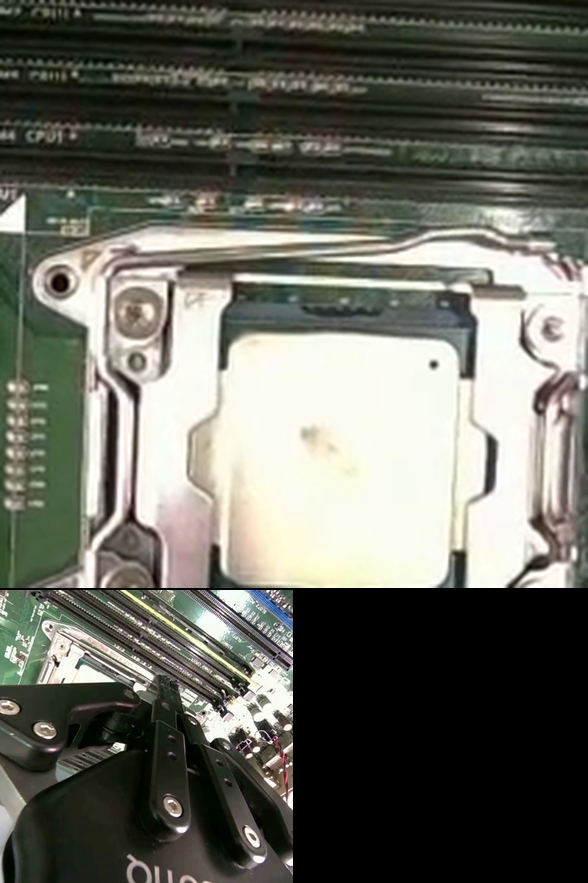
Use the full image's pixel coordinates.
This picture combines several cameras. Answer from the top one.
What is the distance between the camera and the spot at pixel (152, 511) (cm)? 18.1 cm.
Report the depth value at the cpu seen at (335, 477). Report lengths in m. 0.187 m.
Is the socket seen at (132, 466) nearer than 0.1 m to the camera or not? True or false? False.
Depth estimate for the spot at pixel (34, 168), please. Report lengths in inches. 7.2 in.
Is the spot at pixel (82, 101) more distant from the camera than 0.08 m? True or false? True.
